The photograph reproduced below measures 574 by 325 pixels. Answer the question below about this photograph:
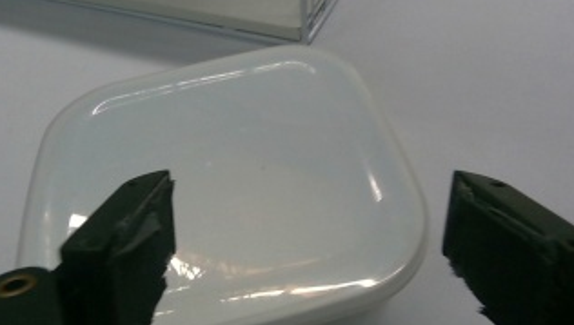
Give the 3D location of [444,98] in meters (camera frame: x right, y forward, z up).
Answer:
(0.095, 0.242, 0.038)

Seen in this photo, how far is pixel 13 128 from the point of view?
25.2 cm

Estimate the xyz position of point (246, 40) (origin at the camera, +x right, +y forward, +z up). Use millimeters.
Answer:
(-30, 289, 88)

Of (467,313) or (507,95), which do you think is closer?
(467,313)

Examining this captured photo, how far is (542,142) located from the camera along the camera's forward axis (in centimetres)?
21.7

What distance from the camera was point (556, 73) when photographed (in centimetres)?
24.7

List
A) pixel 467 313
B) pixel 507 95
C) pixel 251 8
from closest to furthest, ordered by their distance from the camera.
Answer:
pixel 467 313, pixel 507 95, pixel 251 8

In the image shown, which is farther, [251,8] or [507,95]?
[251,8]

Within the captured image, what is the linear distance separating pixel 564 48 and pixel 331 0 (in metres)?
0.159

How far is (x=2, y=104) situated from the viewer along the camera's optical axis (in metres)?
0.267

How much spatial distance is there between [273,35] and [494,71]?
14.6 centimetres

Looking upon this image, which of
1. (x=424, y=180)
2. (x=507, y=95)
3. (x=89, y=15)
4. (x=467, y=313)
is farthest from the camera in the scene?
(x=89, y=15)

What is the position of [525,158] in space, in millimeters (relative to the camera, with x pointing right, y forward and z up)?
(126, 211, 2)

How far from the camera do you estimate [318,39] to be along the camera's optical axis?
284 mm

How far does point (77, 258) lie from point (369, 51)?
0.805 feet

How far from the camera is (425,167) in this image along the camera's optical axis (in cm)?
21.1

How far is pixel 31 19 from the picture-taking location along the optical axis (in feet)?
1.083

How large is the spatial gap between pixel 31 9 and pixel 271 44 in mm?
225

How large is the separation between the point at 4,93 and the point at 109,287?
0.916ft

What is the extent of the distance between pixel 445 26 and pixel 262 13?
0.130 metres

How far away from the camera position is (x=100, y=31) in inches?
12.26

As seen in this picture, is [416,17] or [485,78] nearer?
[485,78]

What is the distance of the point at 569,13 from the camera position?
0.282 m
